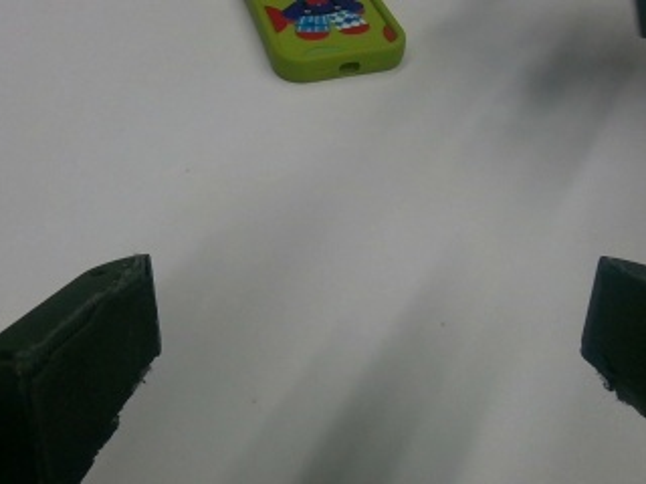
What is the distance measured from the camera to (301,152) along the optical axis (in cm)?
20.2

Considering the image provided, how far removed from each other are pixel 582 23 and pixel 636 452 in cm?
26.0

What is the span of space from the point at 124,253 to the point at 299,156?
3.34 inches

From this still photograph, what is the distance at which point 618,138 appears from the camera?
0.223 metres

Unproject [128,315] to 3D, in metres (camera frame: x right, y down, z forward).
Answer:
(-0.035, 0.013, 0.078)

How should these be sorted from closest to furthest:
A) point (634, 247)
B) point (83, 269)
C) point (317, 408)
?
point (317, 408) → point (83, 269) → point (634, 247)

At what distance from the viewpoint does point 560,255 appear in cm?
18.2

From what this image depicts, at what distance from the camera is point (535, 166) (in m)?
0.208

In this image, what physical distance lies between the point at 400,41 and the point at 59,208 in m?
0.185

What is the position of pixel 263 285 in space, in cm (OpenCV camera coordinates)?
(-2.2, 1.6, 16.5)

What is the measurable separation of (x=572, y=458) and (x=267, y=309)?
0.371 ft

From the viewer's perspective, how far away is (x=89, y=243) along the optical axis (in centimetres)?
17.0

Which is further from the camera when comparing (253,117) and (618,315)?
(253,117)

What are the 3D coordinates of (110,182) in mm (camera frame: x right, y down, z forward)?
(-90, -25, 187)

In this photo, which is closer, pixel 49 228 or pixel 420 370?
pixel 420 370

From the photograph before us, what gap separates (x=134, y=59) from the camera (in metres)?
0.230

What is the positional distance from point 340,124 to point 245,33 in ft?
0.284

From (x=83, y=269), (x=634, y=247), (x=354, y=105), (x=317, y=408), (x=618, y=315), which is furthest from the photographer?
(x=354, y=105)

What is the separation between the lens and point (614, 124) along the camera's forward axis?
229 millimetres

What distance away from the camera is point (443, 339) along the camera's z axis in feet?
0.520

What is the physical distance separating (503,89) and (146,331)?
22.6cm

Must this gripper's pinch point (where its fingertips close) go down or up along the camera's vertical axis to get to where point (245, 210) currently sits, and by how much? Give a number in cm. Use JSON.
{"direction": "up", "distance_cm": 2.1}

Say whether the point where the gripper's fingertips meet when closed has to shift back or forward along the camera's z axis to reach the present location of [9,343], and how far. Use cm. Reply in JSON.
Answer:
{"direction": "back", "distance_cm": 5.4}

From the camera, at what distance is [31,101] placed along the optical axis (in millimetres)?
209

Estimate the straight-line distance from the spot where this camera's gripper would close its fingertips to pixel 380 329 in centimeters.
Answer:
5.3

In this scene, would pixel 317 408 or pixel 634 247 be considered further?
pixel 634 247

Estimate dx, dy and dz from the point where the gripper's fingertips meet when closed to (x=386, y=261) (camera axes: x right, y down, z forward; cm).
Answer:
(1.4, 0.0, 6.1)
